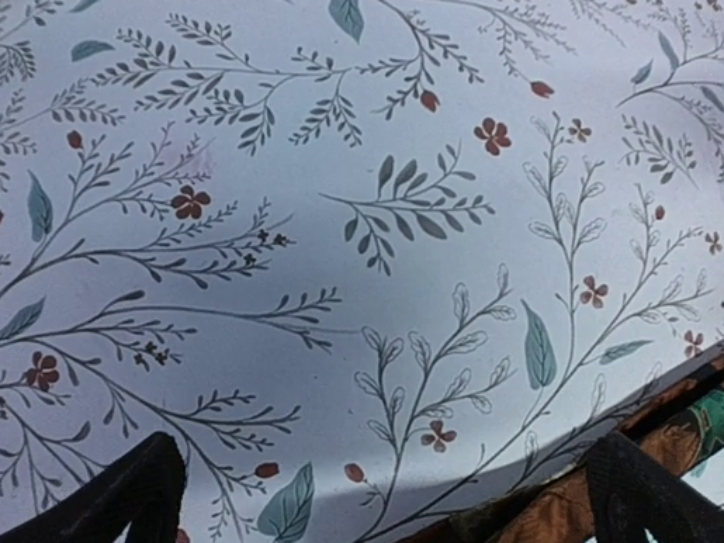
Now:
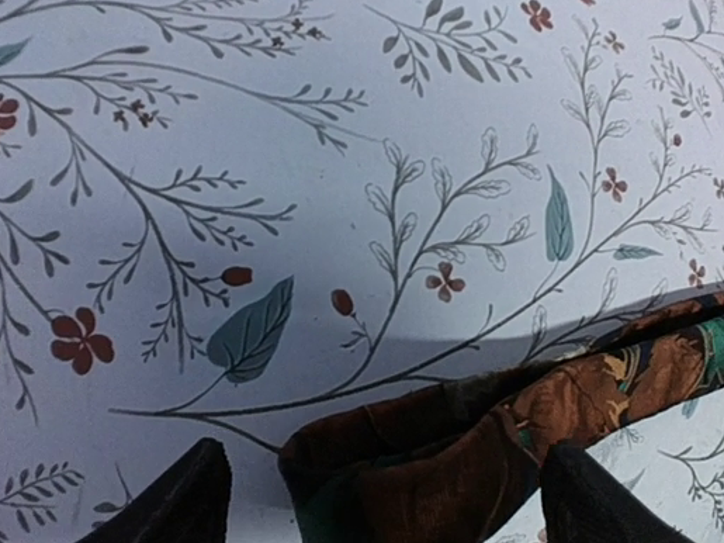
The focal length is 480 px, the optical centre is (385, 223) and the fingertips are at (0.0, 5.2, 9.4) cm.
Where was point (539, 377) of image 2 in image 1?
[525, 506]
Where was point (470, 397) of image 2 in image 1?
[472, 525]
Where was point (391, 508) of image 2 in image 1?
out of view
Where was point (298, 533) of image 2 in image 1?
out of view
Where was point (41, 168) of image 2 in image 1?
[92, 411]
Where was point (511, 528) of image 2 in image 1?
out of view
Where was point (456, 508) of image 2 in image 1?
out of view
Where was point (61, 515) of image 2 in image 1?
out of view
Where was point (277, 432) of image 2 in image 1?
out of view
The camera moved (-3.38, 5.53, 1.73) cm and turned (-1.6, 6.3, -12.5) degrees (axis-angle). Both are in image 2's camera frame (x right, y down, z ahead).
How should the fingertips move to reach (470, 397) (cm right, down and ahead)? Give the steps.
Same point in image 1: (472, 525)
Lens distortion: large, but it has little effect on this depth
Without the rotation = (472, 525) rotated by (1.6, -6.3, 12.5) degrees = (354, 511)
Shift in x = 354 − 470 = -116 px
Pixels from centre = 354 − 385 = -31 px
Depth = (focal length × move right − pixels from centre × move ahead) / shift = (480 × (-3.38) − (-31) × 1.73) / (-116) = (-1622.4 − (-53.63)) / (-116) = -1568.77 / (-116) = 13.5 cm
Right of the camera ≈ 2.5 cm
Down from the camera ≈ 5.2 cm
Offset = (right, down, depth) − fingertips = (2.5, 5.2, 13.5) − (0.0, 5.2, 9.4) = (2.5, 0.0, 4.1) cm
Between the fingers? no
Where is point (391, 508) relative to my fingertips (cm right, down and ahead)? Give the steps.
Same point in image 1: out of view, so can't triangulate
Depth by eye ≈ 8.6 cm
Right of the camera ≈ 0.1 cm
Down from the camera ≈ 5.8 cm
Offset = (right, down, depth) − fingertips = (0.1, 5.8, 8.6) − (0.0, 5.2, 9.4) = (0.1, 0.6, -0.8) cm
Between the fingers? yes
